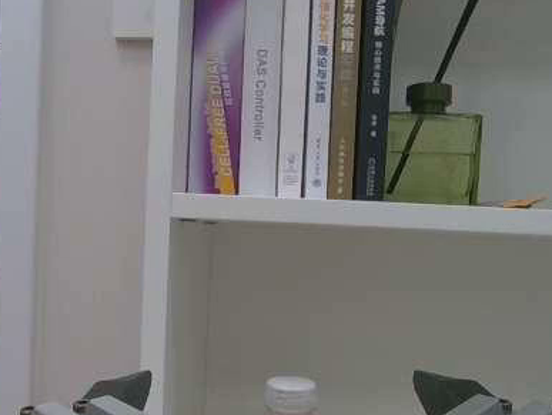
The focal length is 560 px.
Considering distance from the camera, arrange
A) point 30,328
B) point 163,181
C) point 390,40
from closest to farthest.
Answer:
point 163,181, point 390,40, point 30,328

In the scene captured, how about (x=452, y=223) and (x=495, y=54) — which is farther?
(x=495, y=54)

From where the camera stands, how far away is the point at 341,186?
0.453 meters

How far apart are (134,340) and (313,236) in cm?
24.0

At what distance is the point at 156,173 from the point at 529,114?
0.442 m

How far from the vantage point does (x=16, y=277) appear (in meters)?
0.636

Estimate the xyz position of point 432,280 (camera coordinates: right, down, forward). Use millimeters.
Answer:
(176, 83, 637)

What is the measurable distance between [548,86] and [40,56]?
56.9cm

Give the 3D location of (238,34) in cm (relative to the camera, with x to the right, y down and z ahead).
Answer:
(-3.1, -13.8, 46.7)

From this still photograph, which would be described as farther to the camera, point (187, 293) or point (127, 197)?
point (127, 197)

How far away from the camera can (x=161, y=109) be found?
0.406 metres

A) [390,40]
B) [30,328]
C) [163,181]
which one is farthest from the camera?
[30,328]

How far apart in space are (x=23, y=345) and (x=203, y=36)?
0.414m

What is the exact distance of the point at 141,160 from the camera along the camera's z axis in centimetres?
65.2

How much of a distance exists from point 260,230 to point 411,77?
9.37 inches

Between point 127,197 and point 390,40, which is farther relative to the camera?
point 127,197

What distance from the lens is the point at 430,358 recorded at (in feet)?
2.075

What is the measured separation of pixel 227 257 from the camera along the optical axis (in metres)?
0.637

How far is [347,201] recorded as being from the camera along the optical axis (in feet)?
1.361

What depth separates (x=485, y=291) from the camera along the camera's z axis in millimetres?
636

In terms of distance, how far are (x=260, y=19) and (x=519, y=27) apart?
0.335m

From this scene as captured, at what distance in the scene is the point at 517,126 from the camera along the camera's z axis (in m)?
0.640

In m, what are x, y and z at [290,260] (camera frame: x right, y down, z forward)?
(0.015, 0.061, 0.638)
